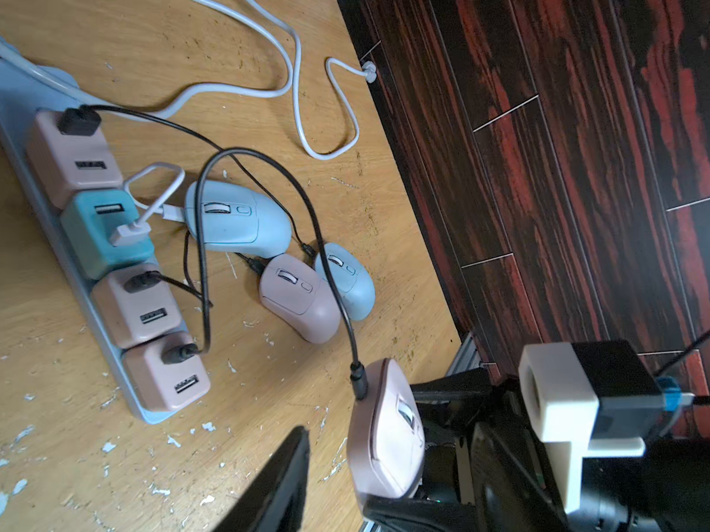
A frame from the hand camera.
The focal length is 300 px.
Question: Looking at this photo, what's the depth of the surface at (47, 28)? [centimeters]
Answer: Its depth is about 24.3 centimeters.

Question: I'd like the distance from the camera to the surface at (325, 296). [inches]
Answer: The camera is 12.9 inches from the surface at (325, 296).

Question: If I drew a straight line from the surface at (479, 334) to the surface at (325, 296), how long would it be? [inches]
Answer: I'd say 17.7 inches.

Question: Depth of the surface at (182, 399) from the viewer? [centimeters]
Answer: It's roughly 18.3 centimeters from the lens.

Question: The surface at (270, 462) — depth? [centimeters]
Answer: Depth: 7.8 centimeters.

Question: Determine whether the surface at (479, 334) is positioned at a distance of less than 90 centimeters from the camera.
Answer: Yes

